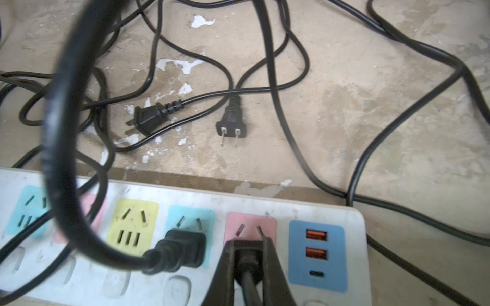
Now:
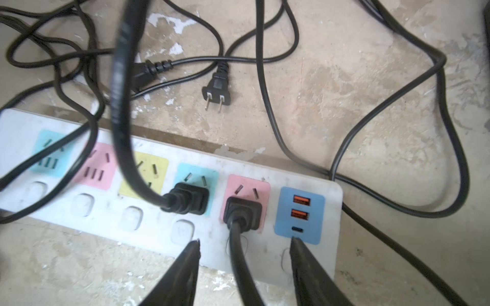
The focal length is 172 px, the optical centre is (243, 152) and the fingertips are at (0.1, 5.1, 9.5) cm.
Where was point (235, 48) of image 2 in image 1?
[245, 80]
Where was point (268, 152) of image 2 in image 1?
[296, 183]
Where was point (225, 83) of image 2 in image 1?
[239, 116]
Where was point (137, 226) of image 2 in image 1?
[124, 290]
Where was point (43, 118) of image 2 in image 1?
[28, 174]
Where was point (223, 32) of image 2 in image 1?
[231, 67]
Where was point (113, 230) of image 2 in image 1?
[96, 298]
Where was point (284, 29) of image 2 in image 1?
[292, 56]
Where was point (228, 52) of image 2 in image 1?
[238, 85]
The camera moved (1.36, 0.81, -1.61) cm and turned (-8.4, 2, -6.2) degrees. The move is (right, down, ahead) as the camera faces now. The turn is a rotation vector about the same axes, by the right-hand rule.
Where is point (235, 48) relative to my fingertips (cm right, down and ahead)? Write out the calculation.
In image 1: (245, 80)
Lens distortion: small, but non-square pixels can throw off triangulation
Depth by eye ≈ 19.1 cm
Right of the camera ≈ -0.9 cm
Down from the camera ≈ -10.8 cm
Offset = (right, down, depth) - fingertips = (-0.9, -10.8, 19.1) - (0.1, 5.1, 9.5) = (-1.0, -15.9, 9.6) cm
Would closing now pinch that exact spot? no
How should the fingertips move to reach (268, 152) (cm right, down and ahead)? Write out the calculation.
In image 1: (296, 183)
Lens distortion: small
Without the rotation = (296, 183) rotated by (8.4, -2, 6.2) degrees = (286, 162)
Disparity in x = 286 - 268 = 18 px
Pixels from centre = 286 - 243 = 43 px
Depth = (focal length × move right - pixels from centre × move ahead) / disparity = (172 × 1.36 - 43 × (-1.61)) / 18 = (233.92 - (-69.23)) / 18 = 303.15 / 18 = 16.8 cm
Right of the camera = (x - centre x) × depth / focal length = (268 - 243) × 16.8 / 172 = 2.4 cm
Down from the camera = (y - centre y) × depth / focal length = (152 - 152) × 16.8 / 172 = 0.0 cm
Offset = (right, down, depth) - fingertips = (2.4, 0.0, 16.8) - (0.1, 5.1, 9.5) = (2.3, -5.1, 7.3) cm
Would closing now pinch that exact spot? no
